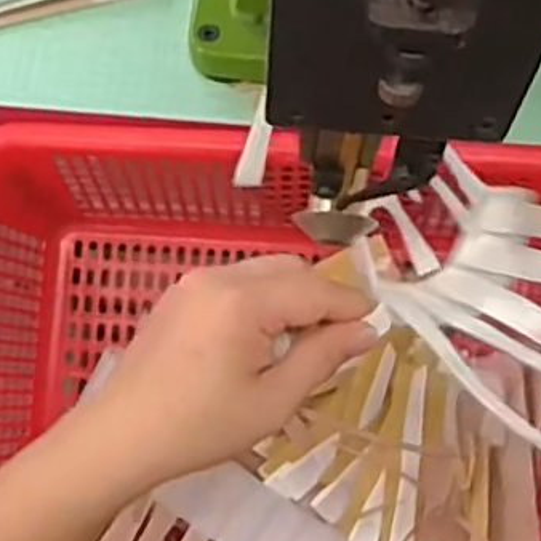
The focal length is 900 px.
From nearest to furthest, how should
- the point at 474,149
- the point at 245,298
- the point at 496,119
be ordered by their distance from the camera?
the point at 496,119, the point at 245,298, the point at 474,149

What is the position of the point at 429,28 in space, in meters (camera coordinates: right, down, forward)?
(0.039, -0.059, 0.223)

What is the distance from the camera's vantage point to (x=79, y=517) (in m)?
0.356

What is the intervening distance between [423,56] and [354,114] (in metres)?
0.054

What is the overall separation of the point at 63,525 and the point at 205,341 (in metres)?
0.095

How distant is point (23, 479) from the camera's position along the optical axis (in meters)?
0.360

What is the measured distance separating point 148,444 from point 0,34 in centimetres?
34.3

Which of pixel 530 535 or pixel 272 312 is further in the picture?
pixel 530 535

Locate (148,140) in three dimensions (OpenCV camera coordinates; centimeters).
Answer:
(-7.9, -8.4, 58.5)

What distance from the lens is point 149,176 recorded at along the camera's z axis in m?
1.063

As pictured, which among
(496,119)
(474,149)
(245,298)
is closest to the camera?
(496,119)

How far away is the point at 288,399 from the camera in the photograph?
35.4 cm

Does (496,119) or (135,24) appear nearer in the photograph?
(496,119)

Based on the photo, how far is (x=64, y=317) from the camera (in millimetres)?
652

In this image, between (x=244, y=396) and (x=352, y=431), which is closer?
(x=244, y=396)

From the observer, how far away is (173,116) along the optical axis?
569 millimetres

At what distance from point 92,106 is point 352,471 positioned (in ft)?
0.972

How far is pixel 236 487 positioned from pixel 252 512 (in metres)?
0.021

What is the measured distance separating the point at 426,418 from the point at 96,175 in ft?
1.990

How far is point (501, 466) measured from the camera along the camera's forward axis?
0.609 meters

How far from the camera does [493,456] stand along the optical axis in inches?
24.02

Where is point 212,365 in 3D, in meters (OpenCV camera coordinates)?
(-0.023, 0.037, 0.347)

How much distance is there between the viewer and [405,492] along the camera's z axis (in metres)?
0.604
